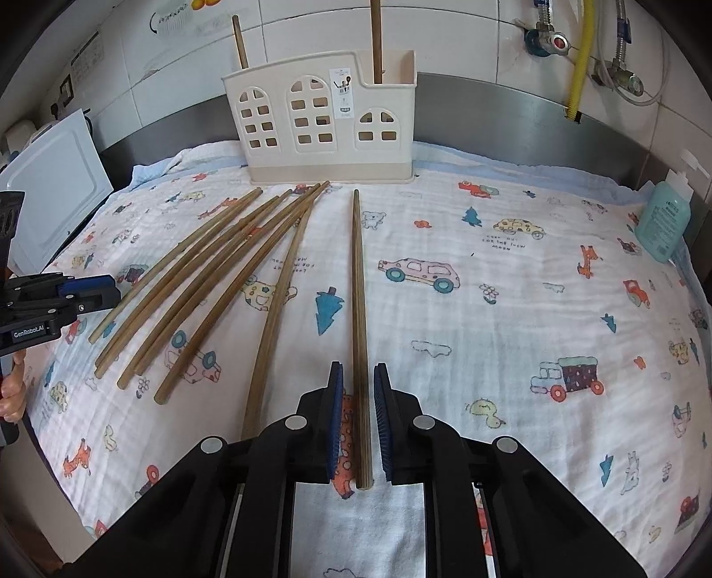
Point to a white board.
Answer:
[49, 191]

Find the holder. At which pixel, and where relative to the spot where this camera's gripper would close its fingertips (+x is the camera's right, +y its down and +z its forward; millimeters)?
[321, 120], offset (-33, -208, 87)

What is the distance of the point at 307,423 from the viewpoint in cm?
7.5

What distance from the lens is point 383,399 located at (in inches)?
3.64

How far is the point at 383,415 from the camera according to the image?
87 millimetres

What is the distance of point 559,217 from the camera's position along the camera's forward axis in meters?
0.216

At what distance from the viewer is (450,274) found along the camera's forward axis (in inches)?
6.93

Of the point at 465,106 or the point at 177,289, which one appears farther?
the point at 465,106

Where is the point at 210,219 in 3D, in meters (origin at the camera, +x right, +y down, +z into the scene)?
(-0.151, -0.087, 0.248)

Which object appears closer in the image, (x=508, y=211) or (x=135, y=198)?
(x=508, y=211)

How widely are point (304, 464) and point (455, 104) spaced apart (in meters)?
0.396

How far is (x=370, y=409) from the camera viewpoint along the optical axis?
4.92 inches

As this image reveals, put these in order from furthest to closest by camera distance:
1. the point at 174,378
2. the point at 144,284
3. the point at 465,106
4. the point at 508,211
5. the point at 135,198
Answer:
the point at 135,198 > the point at 465,106 > the point at 508,211 > the point at 144,284 > the point at 174,378

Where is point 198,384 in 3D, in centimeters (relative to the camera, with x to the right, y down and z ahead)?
(-9.1, 4.8, 13.6)

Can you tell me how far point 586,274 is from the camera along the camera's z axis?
16.8 cm

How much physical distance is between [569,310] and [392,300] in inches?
5.07

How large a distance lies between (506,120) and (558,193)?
0.122m

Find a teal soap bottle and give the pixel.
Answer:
(663, 222)

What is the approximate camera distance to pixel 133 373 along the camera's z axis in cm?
13.9

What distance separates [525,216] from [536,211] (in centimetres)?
2.4
